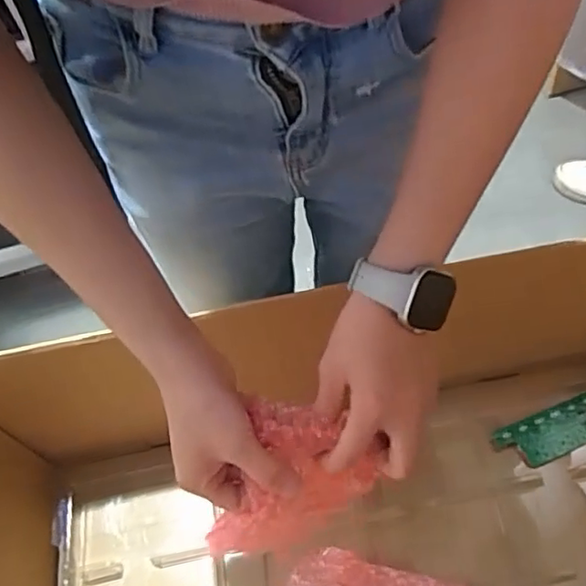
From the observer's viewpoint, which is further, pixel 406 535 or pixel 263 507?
pixel 406 535

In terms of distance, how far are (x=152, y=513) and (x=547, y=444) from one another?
0.455 m

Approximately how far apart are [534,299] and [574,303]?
0.048 meters

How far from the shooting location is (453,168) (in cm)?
35.0

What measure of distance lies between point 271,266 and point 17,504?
35.7 cm

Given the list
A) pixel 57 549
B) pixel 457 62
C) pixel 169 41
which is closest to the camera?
pixel 457 62

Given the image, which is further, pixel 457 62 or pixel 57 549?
pixel 57 549

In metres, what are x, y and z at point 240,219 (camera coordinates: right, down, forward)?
(-0.045, -0.063, 0.550)

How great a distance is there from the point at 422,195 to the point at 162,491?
493 mm

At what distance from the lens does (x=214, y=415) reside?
0.374m

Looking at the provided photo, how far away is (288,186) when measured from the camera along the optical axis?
1.641 ft

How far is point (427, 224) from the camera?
359mm

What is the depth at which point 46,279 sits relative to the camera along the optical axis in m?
1.653

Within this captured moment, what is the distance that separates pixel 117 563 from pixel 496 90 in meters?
0.584

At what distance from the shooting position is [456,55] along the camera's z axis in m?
0.332

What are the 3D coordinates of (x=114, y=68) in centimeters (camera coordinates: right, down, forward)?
(-10.6, -13.4, 39.5)

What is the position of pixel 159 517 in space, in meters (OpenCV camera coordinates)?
(-0.151, 0.257, 0.659)

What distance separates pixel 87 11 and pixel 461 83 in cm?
22.3

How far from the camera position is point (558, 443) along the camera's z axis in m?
0.619

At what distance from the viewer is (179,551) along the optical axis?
0.646m

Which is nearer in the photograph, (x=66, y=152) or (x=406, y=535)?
(x=66, y=152)

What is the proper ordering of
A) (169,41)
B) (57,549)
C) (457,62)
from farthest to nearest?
(57,549) → (169,41) → (457,62)

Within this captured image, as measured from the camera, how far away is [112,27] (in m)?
0.382
